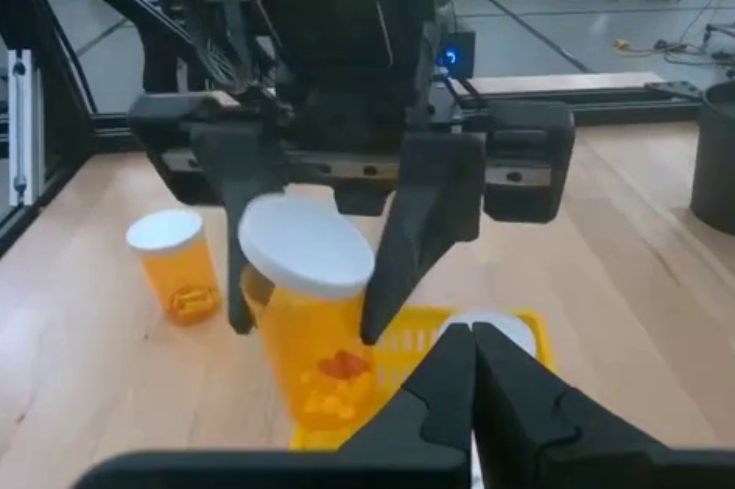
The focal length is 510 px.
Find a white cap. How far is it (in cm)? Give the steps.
Pixel: (305, 246)
Edge pixels: (240, 226), (372, 265)
Size in the image = sqrt((372 - 240)**2 + (265 - 226)**2) = 138 px
Real size ~ 4.4 cm
Depth = focal length * real size / size in the image = 510 * 4.4 / 138 = 16.3 cm
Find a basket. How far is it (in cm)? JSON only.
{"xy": [410, 338], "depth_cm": 26.8}
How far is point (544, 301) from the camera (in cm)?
35.7
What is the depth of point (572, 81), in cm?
70.3
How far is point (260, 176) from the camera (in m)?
0.203
